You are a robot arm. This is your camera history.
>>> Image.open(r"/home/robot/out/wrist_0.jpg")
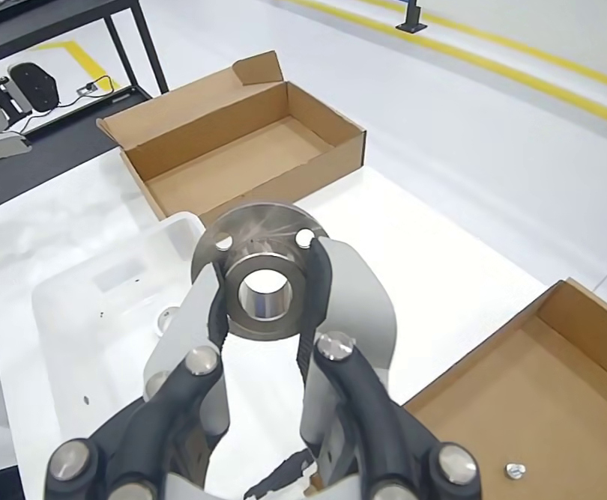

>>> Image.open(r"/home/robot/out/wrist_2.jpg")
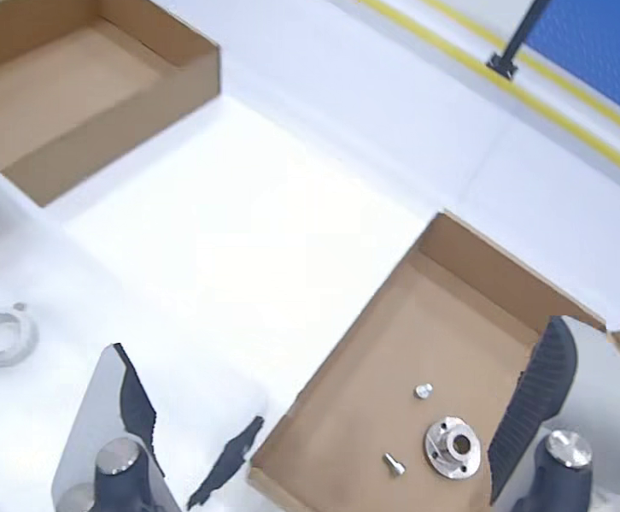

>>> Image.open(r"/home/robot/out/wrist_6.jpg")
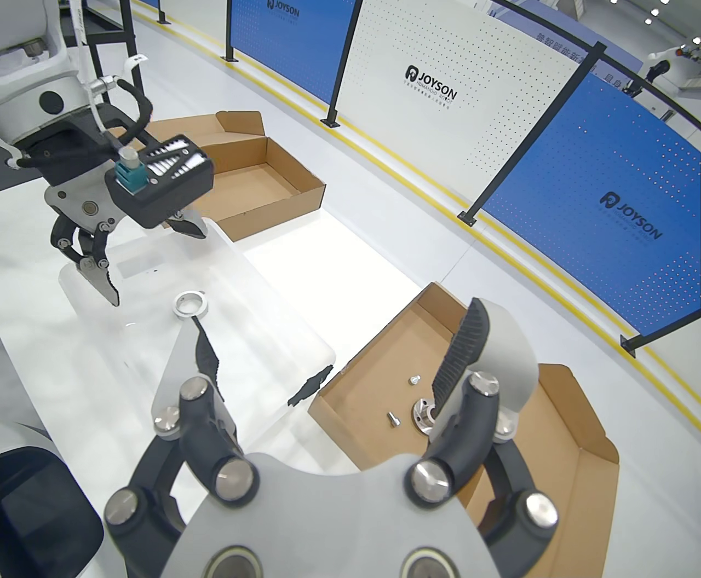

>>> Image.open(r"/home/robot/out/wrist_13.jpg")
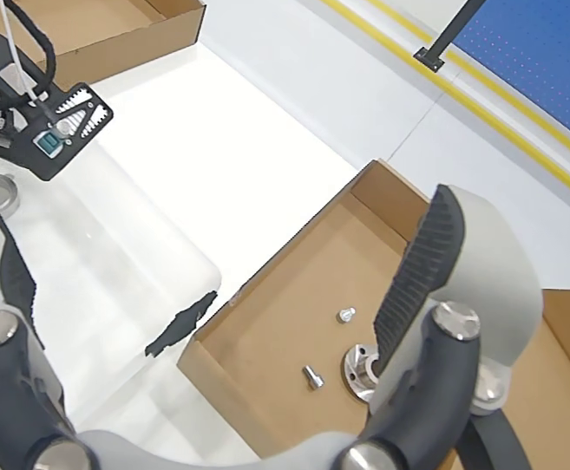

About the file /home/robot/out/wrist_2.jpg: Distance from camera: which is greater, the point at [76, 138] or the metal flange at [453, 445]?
The farther one is the point at [76, 138].
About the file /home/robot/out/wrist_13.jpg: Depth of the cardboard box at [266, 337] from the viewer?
The cardboard box at [266, 337] sits about 0.414 m away.
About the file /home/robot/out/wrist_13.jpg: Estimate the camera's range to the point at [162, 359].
0.375 m or so.
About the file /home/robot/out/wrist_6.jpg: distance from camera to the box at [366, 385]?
Looks like 0.405 m.
